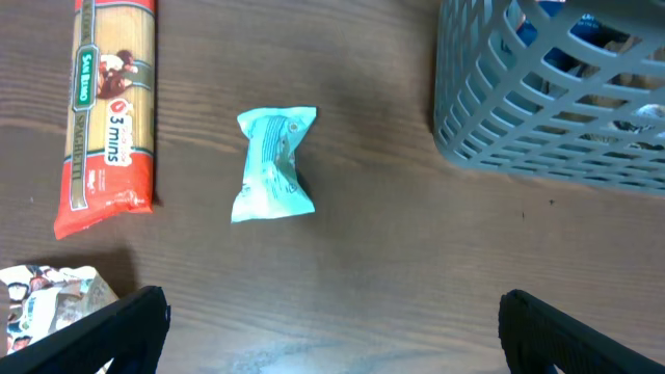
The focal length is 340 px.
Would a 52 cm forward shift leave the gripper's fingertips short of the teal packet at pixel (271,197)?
No
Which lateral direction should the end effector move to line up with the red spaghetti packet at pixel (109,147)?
Left
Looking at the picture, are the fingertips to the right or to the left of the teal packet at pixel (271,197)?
Right
